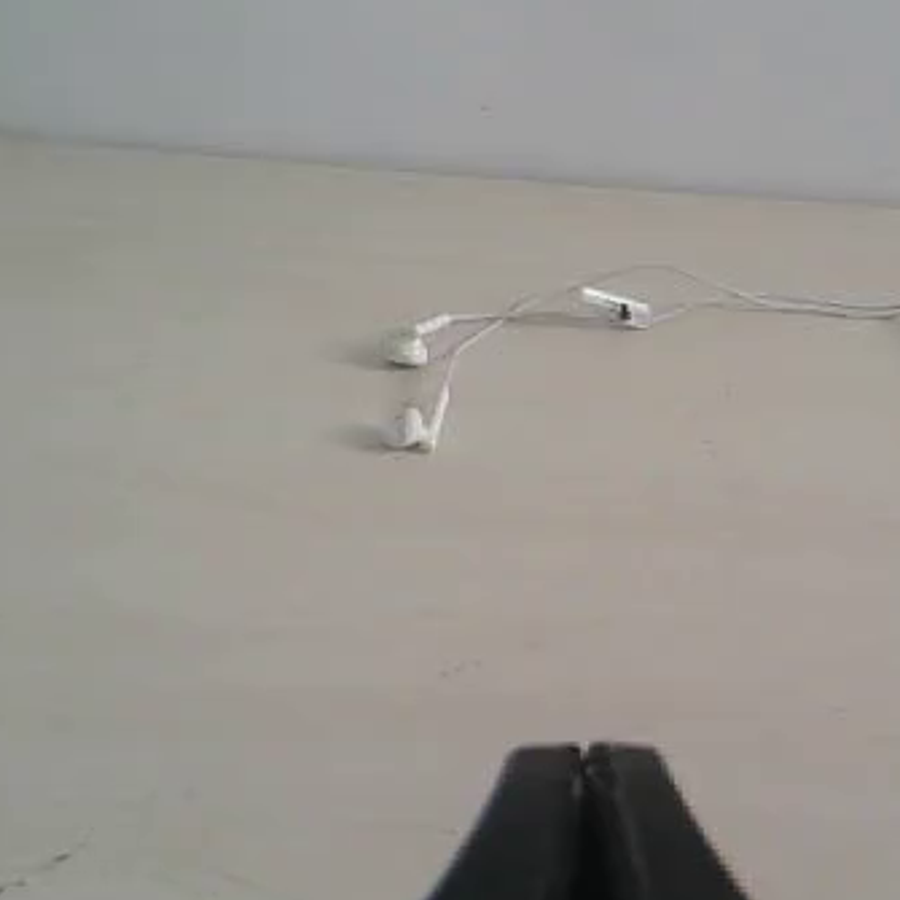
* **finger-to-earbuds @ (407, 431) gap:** 36.2 centimeters.
